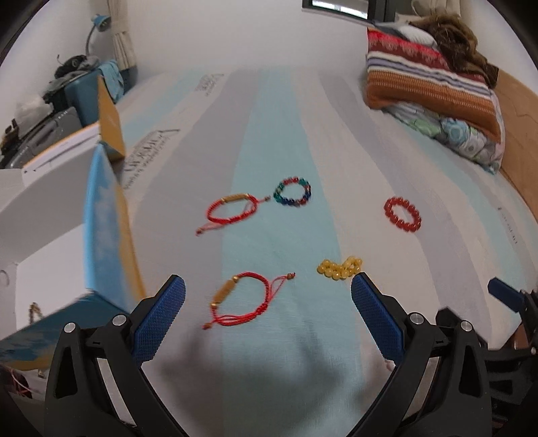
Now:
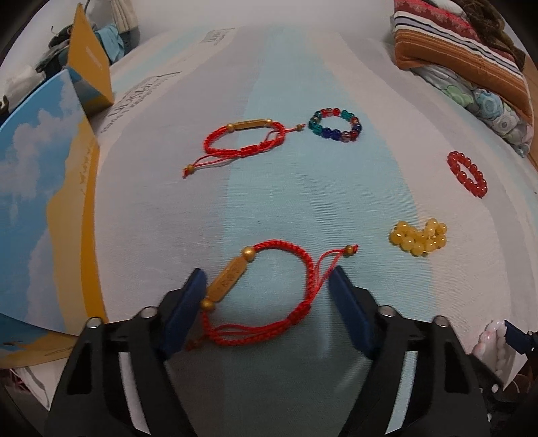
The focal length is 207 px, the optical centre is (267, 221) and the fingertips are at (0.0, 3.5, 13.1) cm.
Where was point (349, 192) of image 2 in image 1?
[294, 243]
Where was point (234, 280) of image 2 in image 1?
[228, 291]
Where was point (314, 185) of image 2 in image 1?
[273, 239]
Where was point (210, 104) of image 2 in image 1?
[208, 175]
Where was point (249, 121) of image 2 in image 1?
[234, 195]
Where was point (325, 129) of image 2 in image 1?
[284, 199]
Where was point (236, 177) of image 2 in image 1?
[227, 236]
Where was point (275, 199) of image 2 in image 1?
[249, 249]
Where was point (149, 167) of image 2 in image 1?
[172, 227]
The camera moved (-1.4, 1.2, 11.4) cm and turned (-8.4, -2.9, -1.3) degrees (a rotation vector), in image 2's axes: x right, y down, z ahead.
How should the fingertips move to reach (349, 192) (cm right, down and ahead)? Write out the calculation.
In image 1: (294, 243)
Lens distortion: too large to triangulate
Depth by eye ≈ 14.5 cm
Right of the camera ≈ 6.1 cm
Down from the camera ≈ -2.1 cm
Offset = (right, down, depth) − fingertips = (6.1, -2.1, 14.5) − (0.0, 3.5, 13.1) = (6.1, -5.6, 1.4) cm
Is that point where the fingertips would close? no
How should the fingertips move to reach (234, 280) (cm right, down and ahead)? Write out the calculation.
In image 1: (228, 291)
Lens distortion: too large to triangulate
Depth by eye ≈ 10.7 cm
Right of the camera ≈ -1.8 cm
Down from the camera ≈ 3.2 cm
Offset = (right, down, depth) − fingertips = (-1.8, 3.2, 10.7) − (0.0, 3.5, 13.1) = (-1.8, -0.3, -2.4) cm
Is that point where the fingertips would close? yes
